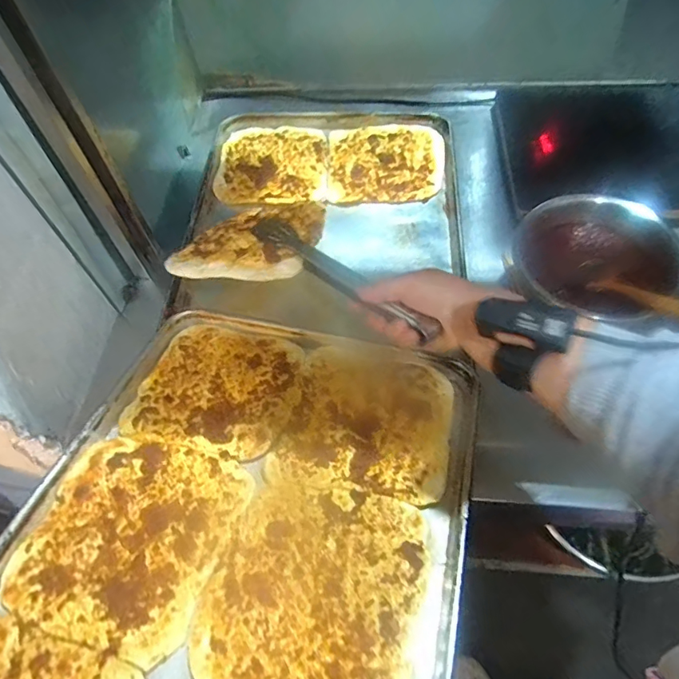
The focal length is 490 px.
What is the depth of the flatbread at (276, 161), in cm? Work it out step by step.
Edge pixels: (216, 171), (327, 171)
Physical size ~ 18.7 cm
Apparent size = 327 - 216 = 111 px
Depth = focal length * physical size / apparent size = 490 * 18.7 / 111 = 82.5 cm
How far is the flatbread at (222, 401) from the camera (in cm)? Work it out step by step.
Edge pixels: (150, 371), (298, 405)
Physical size ~ 18.1 cm
Apparent size = sqrt((298 - 150)**2 + (405 - 371)**2) = 152 px
Depth = focal length * physical size / apparent size = 490 * 18.1 / 152 = 58.3 cm
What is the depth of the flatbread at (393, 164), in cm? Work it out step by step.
Edge pixels: (328, 164), (444, 164)
Physical size ~ 19.2 cm
Apparent size = 444 - 328 = 116 px
Depth = focal length * physical size / apparent size = 490 * 19.2 / 116 = 81.1 cm
